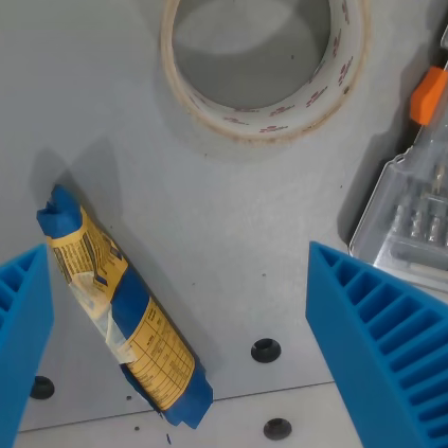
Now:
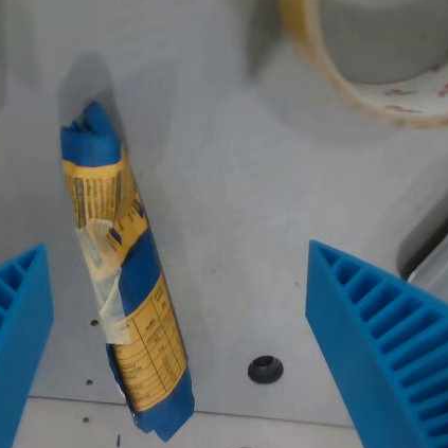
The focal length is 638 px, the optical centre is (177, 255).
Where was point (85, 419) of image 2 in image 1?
[136, 428]
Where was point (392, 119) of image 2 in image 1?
[265, 139]
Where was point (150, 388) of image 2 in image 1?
[166, 389]
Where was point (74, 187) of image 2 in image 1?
[55, 255]
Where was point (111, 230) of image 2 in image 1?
[96, 277]
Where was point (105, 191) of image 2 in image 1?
[77, 251]
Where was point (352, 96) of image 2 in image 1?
[229, 132]
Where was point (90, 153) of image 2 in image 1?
[57, 227]
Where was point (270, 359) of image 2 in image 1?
[269, 341]
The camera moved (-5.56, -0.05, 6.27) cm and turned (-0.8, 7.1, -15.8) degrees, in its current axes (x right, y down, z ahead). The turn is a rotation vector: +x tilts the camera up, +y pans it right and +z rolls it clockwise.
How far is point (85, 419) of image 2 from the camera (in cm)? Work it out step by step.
Same point in image 1: (136, 428)
Lens distortion: small
Corrected for the turn = (136, 428) rotated by (0.8, -7.1, 15.8) degrees = (11, 393)
Parallax in x = 11 - 85 = -74 px
Pixels from centre = 11 - 177 = -166 px
Depth = (focal length · move right - pixels from centre · move ahead) / parallax = (638 · (-5.56) - (-166) · 6.27) / (-74) = (-3547.28 - (-1040.82)) / (-74) = -2506.46 / (-74) = 33.9 cm
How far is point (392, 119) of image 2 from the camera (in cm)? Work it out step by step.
Same point in image 1: (265, 139)
Lens distortion: small
Corrected for the turn = (265, 139) rotated by (0.8, -7.1, 15.8) degrees = (216, 149)
Parallax in x = 216 - 392 = -176 px
Pixels from centre = 216 - 177 = 39 px
Depth = (focal length · move right - pixels from centre · move ahead) / parallax = (638 · (-5.56) - 39 · 6.27) / (-176) = (-3547.28 - 244.53) / (-176) = -3791.81 / (-176) = 21.5 cm
